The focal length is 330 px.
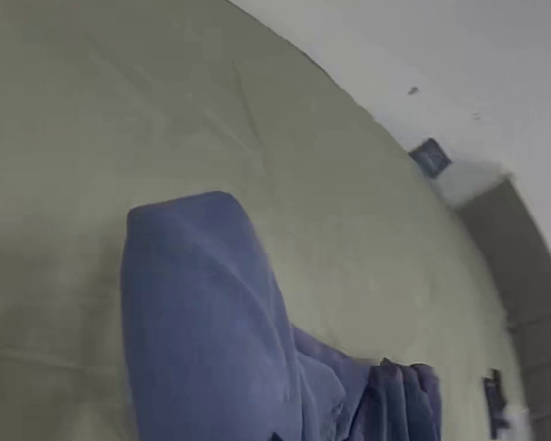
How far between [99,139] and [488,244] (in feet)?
4.716

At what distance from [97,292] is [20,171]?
0.110m

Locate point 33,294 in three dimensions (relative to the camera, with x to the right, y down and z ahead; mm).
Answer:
(-141, 38, 157)

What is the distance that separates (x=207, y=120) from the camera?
0.374 metres

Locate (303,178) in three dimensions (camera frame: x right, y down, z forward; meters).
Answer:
(0.037, -0.056, 0.445)

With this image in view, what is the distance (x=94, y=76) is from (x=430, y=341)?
1.853 ft

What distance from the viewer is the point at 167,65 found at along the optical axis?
0.398m

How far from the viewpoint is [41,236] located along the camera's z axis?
0.179 m

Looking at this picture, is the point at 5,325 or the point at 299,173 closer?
the point at 5,325

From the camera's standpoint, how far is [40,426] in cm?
11.9

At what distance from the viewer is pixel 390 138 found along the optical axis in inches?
46.10

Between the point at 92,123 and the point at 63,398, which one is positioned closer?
the point at 63,398

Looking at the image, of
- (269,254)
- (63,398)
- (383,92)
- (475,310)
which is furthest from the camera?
(383,92)

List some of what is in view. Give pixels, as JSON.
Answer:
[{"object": "shirt", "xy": [201, 329]}]

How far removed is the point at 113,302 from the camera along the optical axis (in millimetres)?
189

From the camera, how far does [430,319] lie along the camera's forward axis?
0.500 m

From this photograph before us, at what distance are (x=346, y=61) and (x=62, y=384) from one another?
46.91 inches

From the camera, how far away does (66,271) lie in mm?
179
